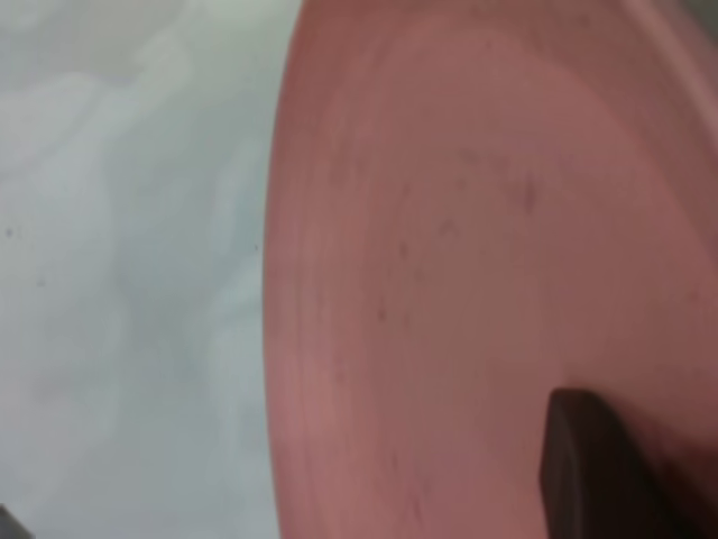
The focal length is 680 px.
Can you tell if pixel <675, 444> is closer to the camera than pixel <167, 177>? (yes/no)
Yes
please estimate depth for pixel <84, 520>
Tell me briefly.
Somewhere near 0.363 m.
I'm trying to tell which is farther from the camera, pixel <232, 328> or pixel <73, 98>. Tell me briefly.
Pixel <73, 98>, by depth.
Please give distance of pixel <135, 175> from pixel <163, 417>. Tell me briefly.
Around 0.161 m, point to point.
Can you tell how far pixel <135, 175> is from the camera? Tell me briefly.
Around 0.437 m.
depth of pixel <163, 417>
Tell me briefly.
About 0.366 m from the camera.
